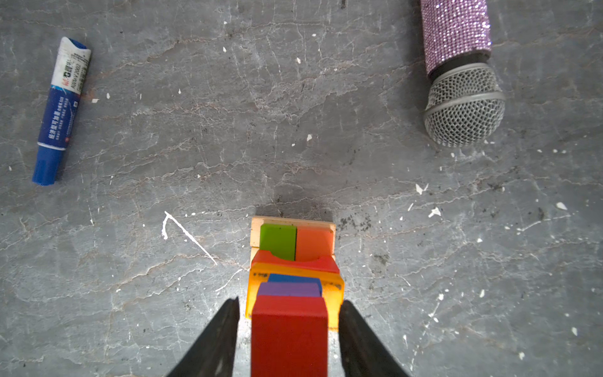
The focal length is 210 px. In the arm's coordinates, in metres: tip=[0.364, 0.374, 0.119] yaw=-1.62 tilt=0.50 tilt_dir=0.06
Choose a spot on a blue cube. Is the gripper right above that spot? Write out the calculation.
Blue cube: at (293, 277)
Where the gripper would land: (286, 309)
Offset right in the image ~ 0.003 m
Offset up in the image ~ 0.003 m
Image right, in the arm's axes = (cos(yaw), sin(yaw)) = (cos(-1.62), sin(-1.62)) = (-0.049, -0.999)
Image up, in the arm's axes = (-sin(yaw), cos(yaw)) = (0.999, -0.049)
Move = offset right * image right + offset up * image up = 0.003 * (-0.049, -0.999) + 0.003 * (0.999, -0.049) = (0.003, -0.003) m
Goal = tip + move = (0.364, 0.374) + (0.003, -0.003) = (0.367, 0.371) m
Length of the move = sqrt(0.003**2 + (-0.003)**2) = 0.004 m
Lined up (within 0.02 m)? 0.004 < 0.02, so yes
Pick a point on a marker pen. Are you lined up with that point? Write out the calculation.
Marker pen: at (61, 111)
Where the gripper would land: (286, 309)
Offset right in the image ~ -0.214 m
Offset up in the image ~ 0.122 m
Image right, in the arm's axes = (cos(yaw), sin(yaw)) = (cos(-1.62), sin(-1.62)) = (-0.049, -0.999)
Image up, in the arm's axes = (-sin(yaw), cos(yaw)) = (0.999, -0.049)
Move = offset right * image right + offset up * image up = -0.214 * (-0.049, -0.999) + 0.122 * (0.999, -0.049) = (0.132, 0.208) m
Goal = tip + move = (0.364, 0.374) + (0.132, 0.208) = (0.496, 0.582) m
Length of the move = sqrt(0.132**2 + 0.208**2) = 0.246 m
Lined up (within 0.02 m)? 0.246 >= 0.02, so no
